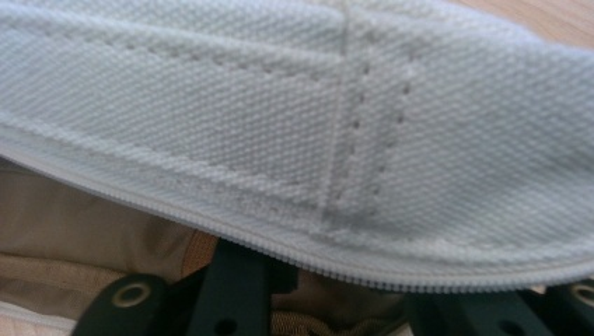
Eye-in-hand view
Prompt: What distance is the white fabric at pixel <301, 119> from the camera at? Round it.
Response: 4 centimetres

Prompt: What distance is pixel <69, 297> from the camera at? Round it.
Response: 10 centimetres

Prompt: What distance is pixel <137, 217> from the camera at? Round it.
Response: 11 centimetres

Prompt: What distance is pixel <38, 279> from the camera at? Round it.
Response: 10 centimetres

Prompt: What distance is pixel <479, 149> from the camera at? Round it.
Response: 3 centimetres

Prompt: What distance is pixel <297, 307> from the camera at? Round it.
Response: 9 centimetres

